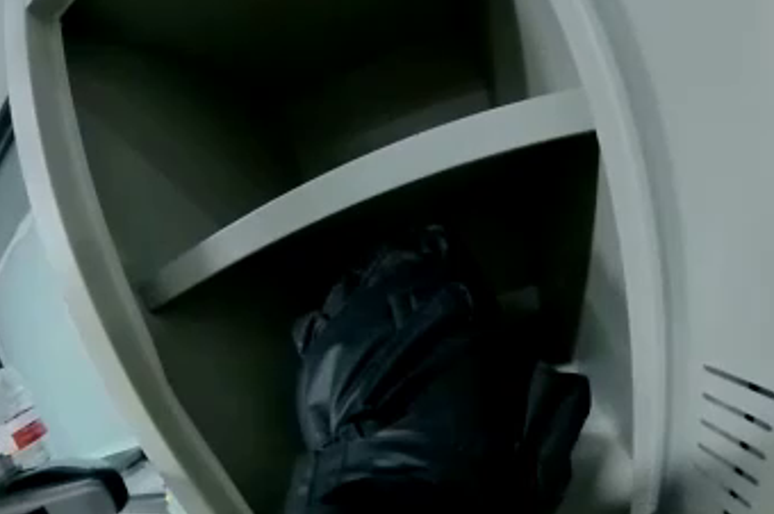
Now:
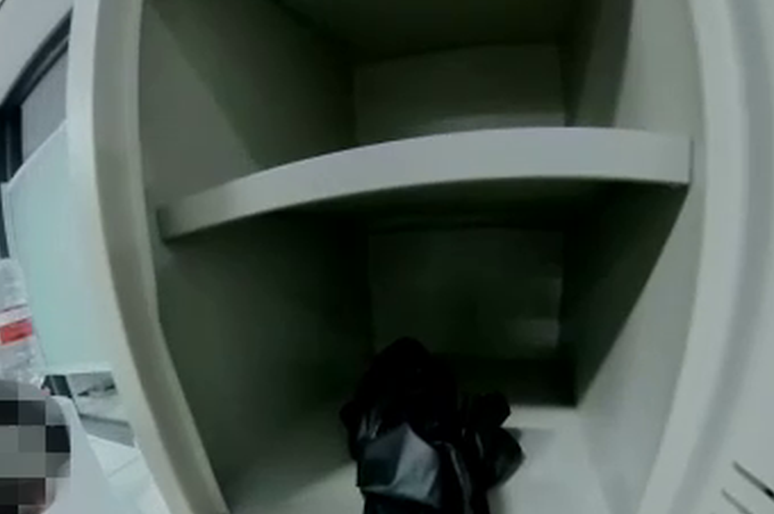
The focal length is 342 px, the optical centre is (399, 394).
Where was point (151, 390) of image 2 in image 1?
[176, 446]
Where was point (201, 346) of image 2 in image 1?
[211, 398]
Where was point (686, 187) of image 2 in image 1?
[595, 133]
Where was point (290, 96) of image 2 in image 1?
[230, 150]
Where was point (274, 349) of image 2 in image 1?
[277, 384]
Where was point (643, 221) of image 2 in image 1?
[578, 176]
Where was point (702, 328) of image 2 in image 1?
[633, 255]
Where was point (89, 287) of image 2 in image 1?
[99, 368]
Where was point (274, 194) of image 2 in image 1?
[240, 245]
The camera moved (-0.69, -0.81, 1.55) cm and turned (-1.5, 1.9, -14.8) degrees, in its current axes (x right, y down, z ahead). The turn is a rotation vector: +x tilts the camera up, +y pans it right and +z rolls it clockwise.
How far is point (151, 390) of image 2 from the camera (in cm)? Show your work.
Match in image 1: (176, 446)
Lens distortion: too large to triangulate
Depth ~ 16.8 cm
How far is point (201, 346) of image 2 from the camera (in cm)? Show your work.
Match in image 1: (211, 398)
Lens distortion: too large to triangulate
Depth ~ 23.2 cm
